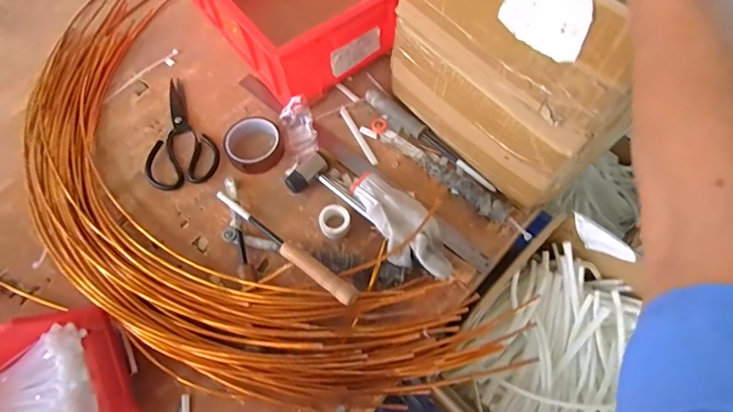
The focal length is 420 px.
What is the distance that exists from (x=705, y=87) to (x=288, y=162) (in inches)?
21.96

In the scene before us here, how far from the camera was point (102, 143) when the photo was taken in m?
0.72

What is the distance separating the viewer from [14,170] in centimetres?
69.8

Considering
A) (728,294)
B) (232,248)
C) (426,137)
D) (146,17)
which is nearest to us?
(728,294)

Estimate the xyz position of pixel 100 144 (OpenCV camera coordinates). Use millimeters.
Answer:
(-463, -107, 716)

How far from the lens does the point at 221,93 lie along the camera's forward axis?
0.77m

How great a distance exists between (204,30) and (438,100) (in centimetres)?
52.4

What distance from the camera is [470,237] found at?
636 millimetres

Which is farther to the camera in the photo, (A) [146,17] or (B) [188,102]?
(A) [146,17]

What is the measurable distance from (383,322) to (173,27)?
73.0 cm

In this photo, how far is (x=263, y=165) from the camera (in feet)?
2.28

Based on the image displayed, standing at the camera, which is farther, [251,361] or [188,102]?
[188,102]

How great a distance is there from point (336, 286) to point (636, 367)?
377 millimetres

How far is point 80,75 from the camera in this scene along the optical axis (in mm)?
776

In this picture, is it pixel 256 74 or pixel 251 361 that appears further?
pixel 256 74

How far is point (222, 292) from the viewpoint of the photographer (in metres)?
0.59

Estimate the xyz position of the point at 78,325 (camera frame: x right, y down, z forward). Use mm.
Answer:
(-360, 149, 517)

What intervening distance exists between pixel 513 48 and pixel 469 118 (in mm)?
150

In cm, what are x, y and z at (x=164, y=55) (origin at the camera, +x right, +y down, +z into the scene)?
(-40.0, -29.8, 81.6)

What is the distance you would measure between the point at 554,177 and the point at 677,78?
0.32m

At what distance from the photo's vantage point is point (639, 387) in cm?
19.5

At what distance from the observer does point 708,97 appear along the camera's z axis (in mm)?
220

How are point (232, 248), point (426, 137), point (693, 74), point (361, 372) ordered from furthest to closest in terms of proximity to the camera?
point (426, 137), point (232, 248), point (361, 372), point (693, 74)
